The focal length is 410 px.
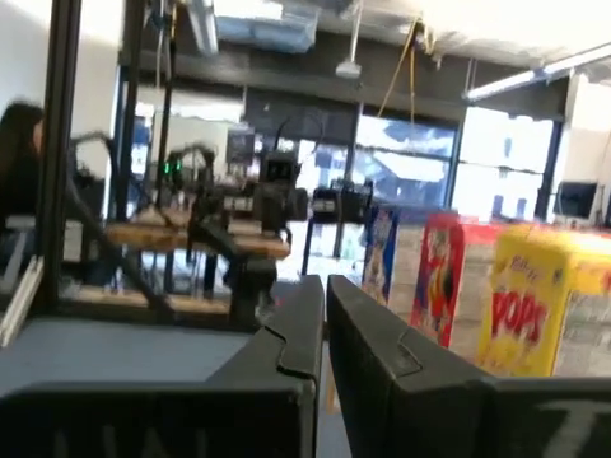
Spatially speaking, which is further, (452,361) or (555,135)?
(555,135)

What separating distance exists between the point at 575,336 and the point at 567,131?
15.844 ft

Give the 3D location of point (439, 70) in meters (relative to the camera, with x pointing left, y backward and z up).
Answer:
(-1.364, -4.227, 1.617)

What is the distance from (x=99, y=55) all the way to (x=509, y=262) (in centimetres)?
385.7

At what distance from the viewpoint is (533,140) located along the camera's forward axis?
4.399m

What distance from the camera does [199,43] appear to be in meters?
3.825

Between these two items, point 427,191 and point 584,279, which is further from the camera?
point 427,191

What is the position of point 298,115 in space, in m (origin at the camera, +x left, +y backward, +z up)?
(0.074, -4.053, 1.121)

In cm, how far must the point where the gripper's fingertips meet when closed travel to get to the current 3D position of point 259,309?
70.5

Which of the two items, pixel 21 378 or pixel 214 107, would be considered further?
pixel 214 107

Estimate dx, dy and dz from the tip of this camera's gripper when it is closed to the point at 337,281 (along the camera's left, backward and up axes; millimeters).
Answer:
(-1, 10, 5)

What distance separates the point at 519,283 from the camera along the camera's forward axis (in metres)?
0.246

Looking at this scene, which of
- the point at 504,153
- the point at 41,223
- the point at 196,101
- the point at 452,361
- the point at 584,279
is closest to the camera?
the point at 452,361

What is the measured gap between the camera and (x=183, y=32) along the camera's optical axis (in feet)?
12.568

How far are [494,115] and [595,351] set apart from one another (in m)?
4.686

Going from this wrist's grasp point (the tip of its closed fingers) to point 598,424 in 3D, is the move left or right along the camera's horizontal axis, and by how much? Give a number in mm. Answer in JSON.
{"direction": "right", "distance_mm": 18}

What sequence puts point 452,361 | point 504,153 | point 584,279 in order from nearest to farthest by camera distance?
point 452,361, point 584,279, point 504,153

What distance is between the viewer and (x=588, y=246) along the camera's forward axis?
8.29 inches

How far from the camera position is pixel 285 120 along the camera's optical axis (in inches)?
159.19

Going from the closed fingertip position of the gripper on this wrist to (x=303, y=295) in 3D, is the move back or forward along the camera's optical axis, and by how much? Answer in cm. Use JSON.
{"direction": "back", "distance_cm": 1.9}

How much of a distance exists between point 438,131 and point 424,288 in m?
4.247

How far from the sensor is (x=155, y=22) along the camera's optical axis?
308.1 centimetres

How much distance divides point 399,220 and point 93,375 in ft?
1.486

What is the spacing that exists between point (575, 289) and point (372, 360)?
0.190 m

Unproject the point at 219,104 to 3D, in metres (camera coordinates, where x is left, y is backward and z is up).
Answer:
(0.830, -3.929, 1.193)

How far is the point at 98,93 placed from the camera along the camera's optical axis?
3352 mm

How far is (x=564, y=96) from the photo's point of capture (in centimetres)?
434.0
